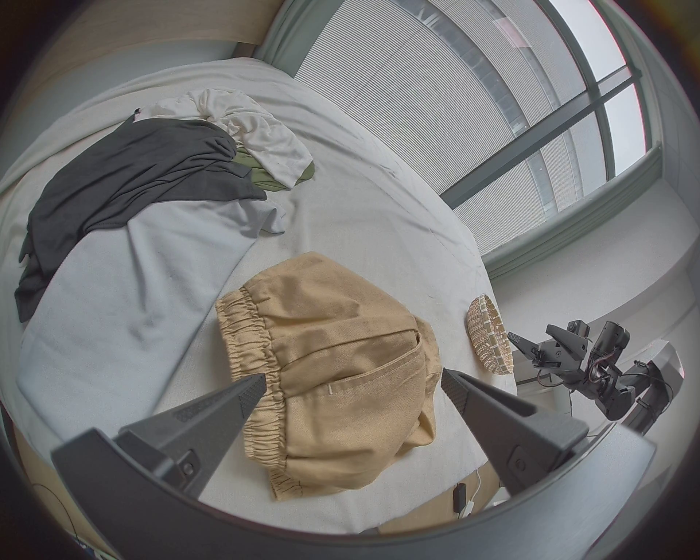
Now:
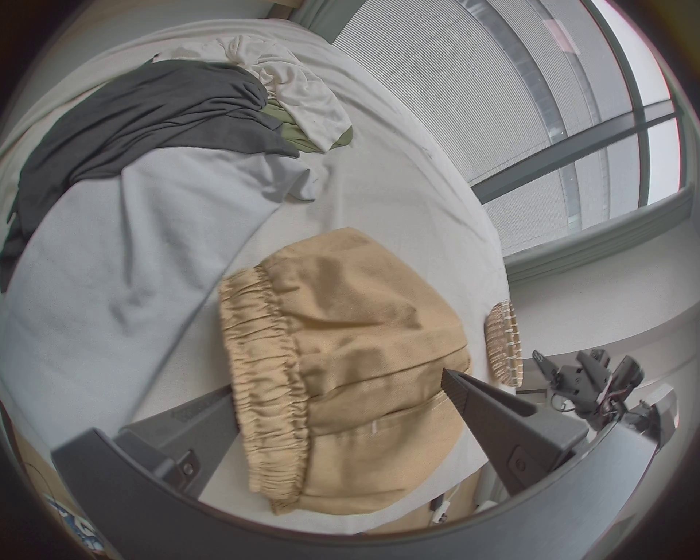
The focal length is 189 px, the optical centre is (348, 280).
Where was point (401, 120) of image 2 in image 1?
[362, 144]
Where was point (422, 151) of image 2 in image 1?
[384, 170]
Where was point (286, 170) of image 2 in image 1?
[257, 211]
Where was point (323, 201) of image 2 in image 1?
[292, 231]
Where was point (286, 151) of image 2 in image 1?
[256, 195]
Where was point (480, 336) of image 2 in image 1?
[461, 331]
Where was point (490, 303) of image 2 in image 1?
[468, 299]
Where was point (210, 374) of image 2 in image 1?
[213, 375]
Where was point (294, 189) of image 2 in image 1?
[265, 225]
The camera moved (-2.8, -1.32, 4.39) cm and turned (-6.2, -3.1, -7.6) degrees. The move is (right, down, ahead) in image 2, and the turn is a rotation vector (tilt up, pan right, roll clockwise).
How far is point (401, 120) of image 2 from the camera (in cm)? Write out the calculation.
Match in image 1: (362, 144)
Lens distortion: too large to triangulate
Depth by eye ≈ 55.5 cm
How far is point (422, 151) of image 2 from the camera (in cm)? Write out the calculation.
Match in image 1: (384, 170)
Lens distortion: too large to triangulate
Depth by eye ≈ 55.3 cm
